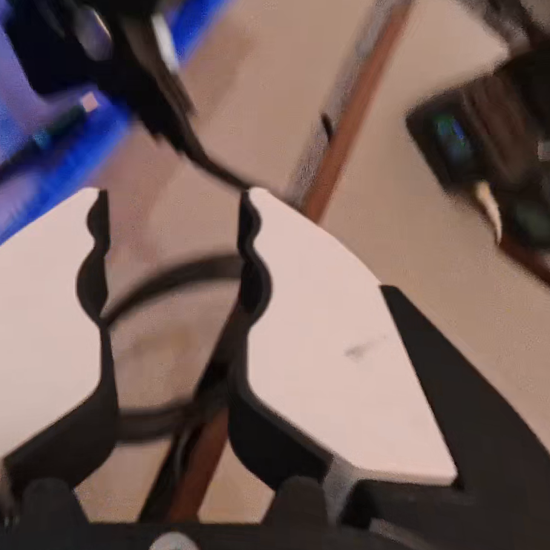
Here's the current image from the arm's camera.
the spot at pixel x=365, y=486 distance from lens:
0.069 m.
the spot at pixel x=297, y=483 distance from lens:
0.066 m.
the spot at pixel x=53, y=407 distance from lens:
0.067 m.
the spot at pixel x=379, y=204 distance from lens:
0.371 m.
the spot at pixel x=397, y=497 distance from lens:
0.068 m.
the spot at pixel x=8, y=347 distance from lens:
0.074 m.
